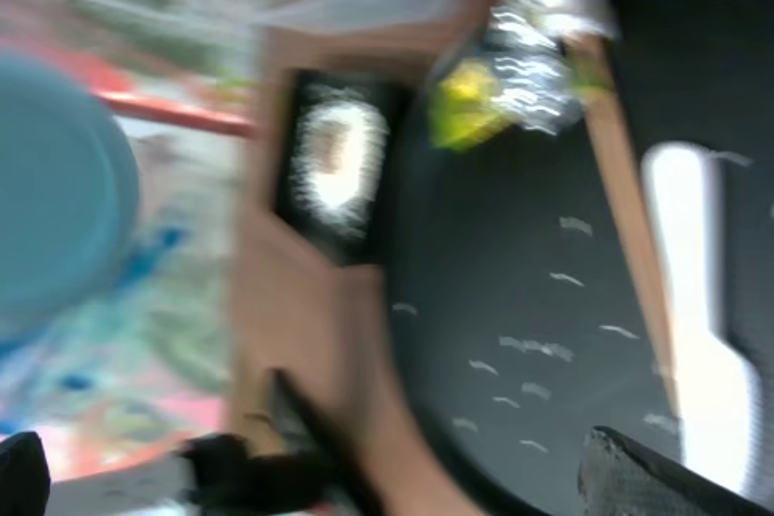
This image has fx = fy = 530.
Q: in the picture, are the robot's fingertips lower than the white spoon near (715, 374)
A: Yes
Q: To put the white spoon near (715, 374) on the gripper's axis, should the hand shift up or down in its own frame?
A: Down
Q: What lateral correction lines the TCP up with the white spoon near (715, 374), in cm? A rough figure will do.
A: Right by 19 cm
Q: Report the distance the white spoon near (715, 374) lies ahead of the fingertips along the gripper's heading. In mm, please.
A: 131 mm
